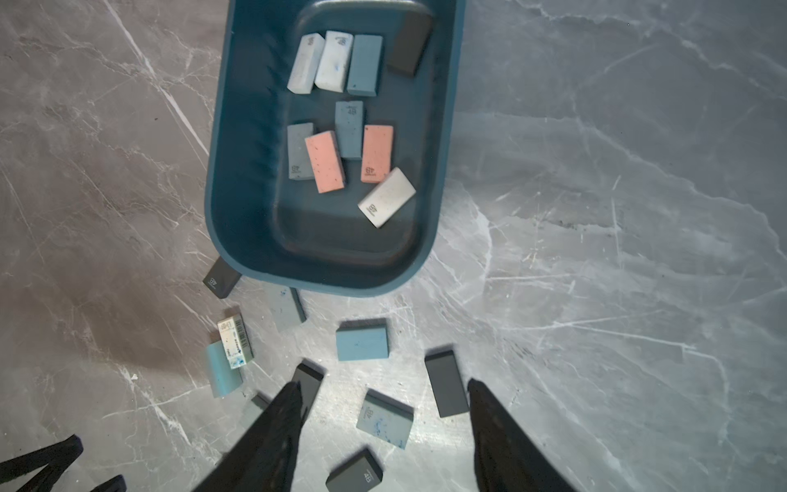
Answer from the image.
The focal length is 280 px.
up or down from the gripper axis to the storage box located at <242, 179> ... up
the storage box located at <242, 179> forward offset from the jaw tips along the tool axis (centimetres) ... 16
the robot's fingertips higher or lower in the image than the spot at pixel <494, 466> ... higher
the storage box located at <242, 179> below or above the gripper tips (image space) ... above
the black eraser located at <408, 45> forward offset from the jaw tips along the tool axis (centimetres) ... 21
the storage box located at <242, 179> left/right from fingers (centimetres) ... left 12
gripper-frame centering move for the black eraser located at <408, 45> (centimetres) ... right 2, up 12
